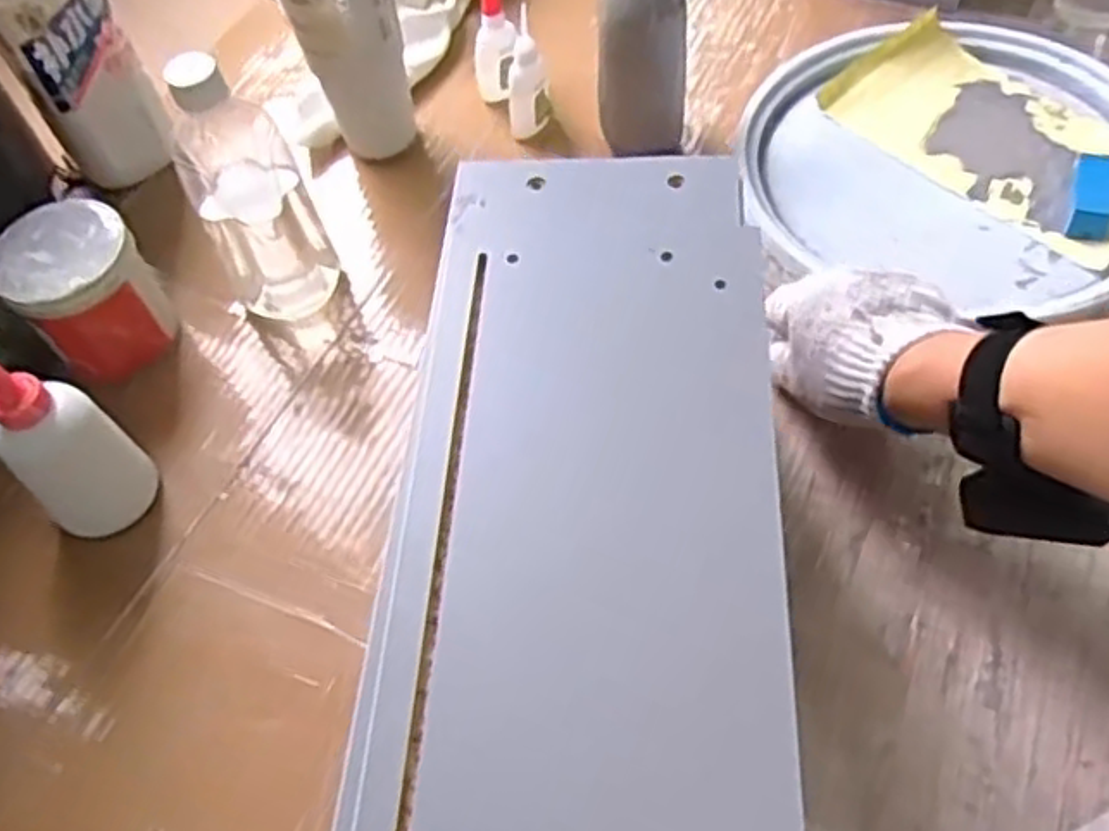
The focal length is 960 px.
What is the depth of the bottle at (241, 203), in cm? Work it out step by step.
Edges: (179, 54), (310, 318)
Physical size ≈ 18.4 cm
Size in the image = √((310 - 179)² + (318 - 54)²) = 295 px
Depth = focal length × physical size / size in the image = 960 × 18.4 / 295 = 59.9 cm
